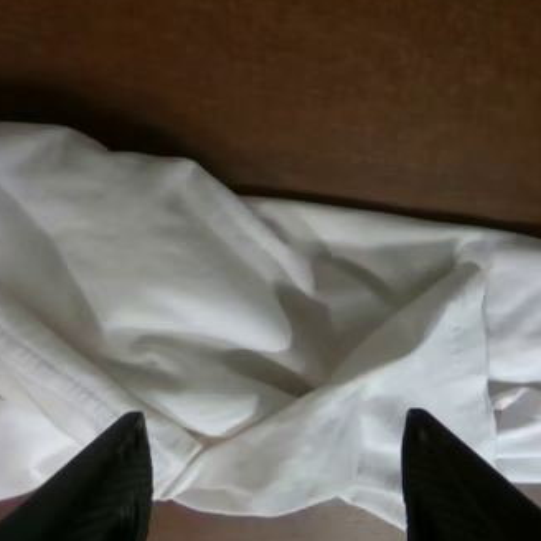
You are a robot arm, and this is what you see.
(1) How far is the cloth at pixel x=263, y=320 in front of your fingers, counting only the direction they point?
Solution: roughly 11.2 cm
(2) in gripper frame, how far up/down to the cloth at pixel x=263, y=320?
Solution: 4.9 cm down
